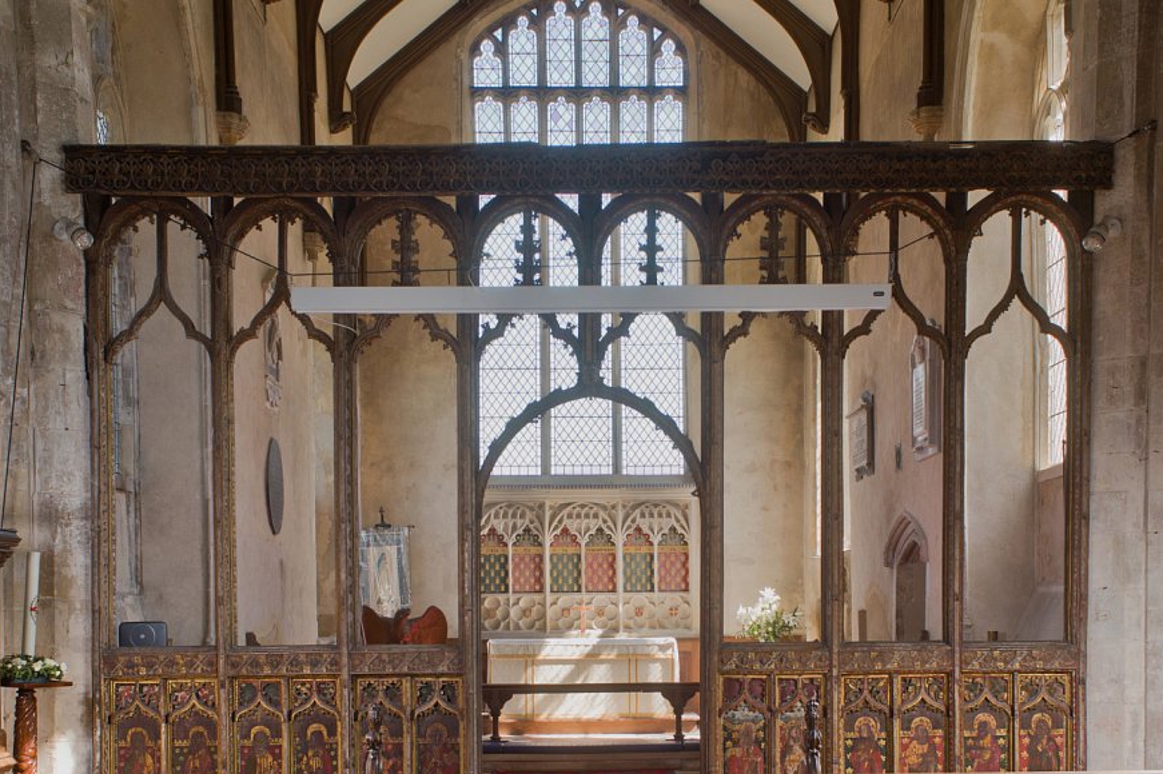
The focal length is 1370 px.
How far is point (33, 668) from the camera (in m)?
6.28
